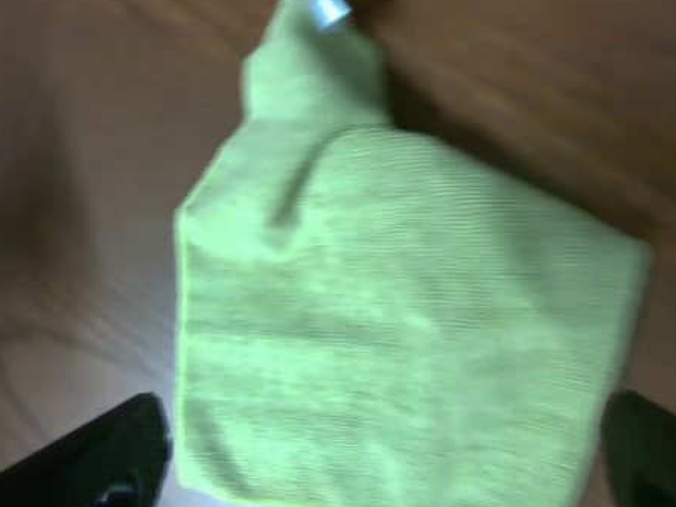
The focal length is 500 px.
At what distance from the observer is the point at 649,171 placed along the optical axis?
0.720 ft

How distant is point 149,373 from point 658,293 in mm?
273

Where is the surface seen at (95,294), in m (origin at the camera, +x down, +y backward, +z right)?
(0.024, -0.303, -0.142)

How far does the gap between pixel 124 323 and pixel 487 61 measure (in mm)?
248

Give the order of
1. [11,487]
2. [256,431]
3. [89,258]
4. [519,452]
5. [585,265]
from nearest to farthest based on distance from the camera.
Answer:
[11,487] < [585,265] < [519,452] < [256,431] < [89,258]

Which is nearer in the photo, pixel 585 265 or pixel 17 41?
pixel 585 265

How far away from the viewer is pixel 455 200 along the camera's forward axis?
0.203 m

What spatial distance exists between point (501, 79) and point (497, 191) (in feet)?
0.233

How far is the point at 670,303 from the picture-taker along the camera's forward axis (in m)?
0.218

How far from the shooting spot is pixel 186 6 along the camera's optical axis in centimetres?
28.4

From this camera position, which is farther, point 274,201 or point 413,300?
point 274,201

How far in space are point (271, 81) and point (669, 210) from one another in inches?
7.85

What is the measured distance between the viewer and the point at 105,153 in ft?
0.982

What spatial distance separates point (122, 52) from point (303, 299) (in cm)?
18.2

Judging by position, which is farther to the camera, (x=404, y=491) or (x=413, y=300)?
(x=404, y=491)

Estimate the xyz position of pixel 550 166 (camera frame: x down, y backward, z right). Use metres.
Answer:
(-0.042, -0.232, 0.103)

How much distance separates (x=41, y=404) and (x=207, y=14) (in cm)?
25.2

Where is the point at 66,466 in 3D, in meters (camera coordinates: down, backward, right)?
(0.030, -0.073, -0.038)

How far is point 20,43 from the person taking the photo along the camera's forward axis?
315mm

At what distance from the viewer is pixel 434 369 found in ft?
0.718

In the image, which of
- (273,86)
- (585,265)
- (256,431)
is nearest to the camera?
(585,265)

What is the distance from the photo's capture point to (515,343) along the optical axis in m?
0.206

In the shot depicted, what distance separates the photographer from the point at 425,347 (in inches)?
8.62
